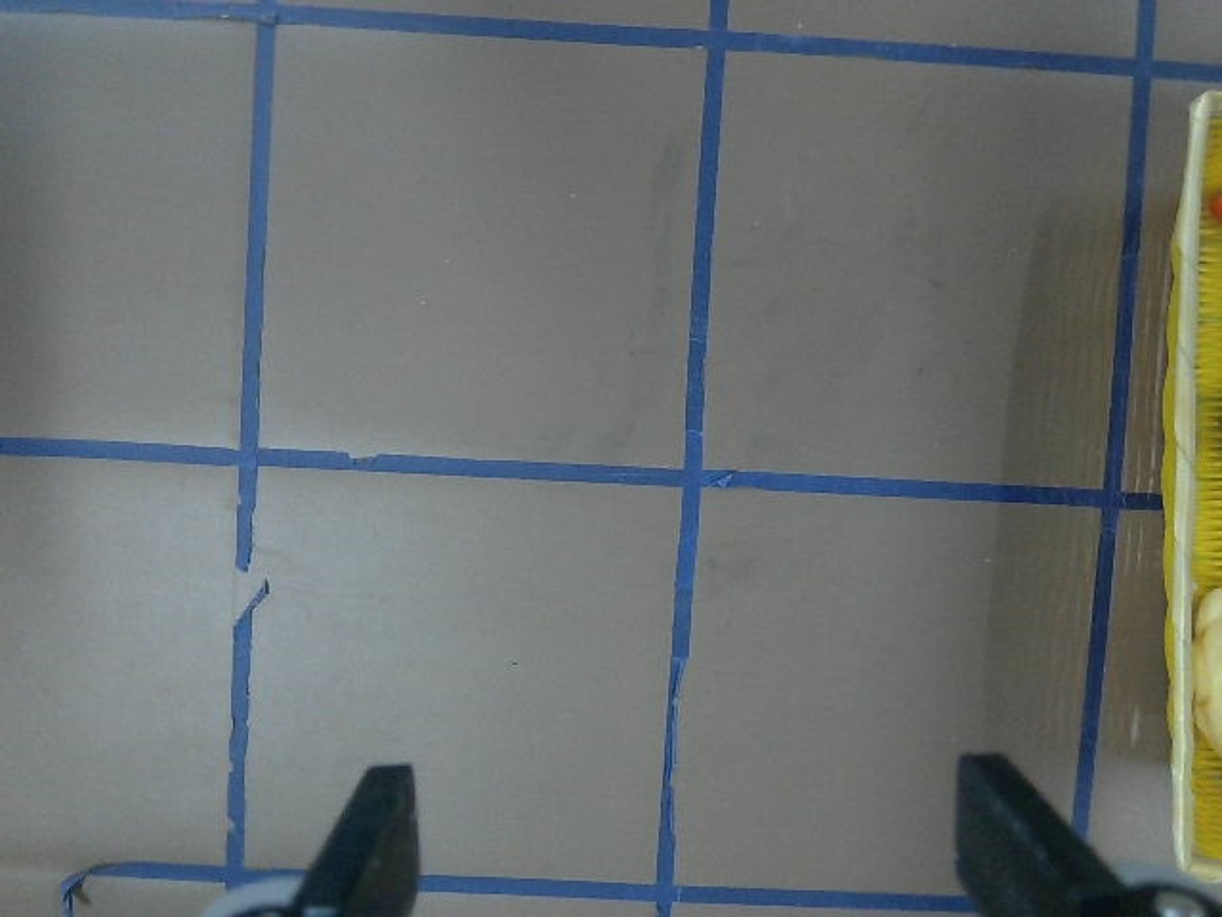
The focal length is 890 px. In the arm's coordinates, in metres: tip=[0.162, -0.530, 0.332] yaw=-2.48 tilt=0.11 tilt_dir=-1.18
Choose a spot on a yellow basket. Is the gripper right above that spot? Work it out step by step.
Yellow basket: pixel (1194, 323)
Going straight down, the gripper lands at: (625, 567)
Gap right in the picture ≈ 0.274 m
Gap up in the picture ≈ 0.119 m
Picture right, in the arm's axes = (cos(yaw), sin(yaw)) = (cos(-2.48), sin(-2.48)) = (-0.789, -0.614)
Picture up, in the arm's axes = (-sin(yaw), cos(yaw)) = (0.614, -0.789)
Move = gap right · picture right + gap up · picture up = 0.274 · (-0.789, -0.614) + 0.119 · (0.614, -0.789) = (-0.143, -0.262) m
Goal = tip + move = (0.162, -0.530) + (-0.143, -0.262) = (0.019, -0.792) m
Distance to move = √((-0.143)² + (-0.262)²) = 0.298 m
Lined up (within 0.02 m)? 0.298 ≥ 0.02, so no
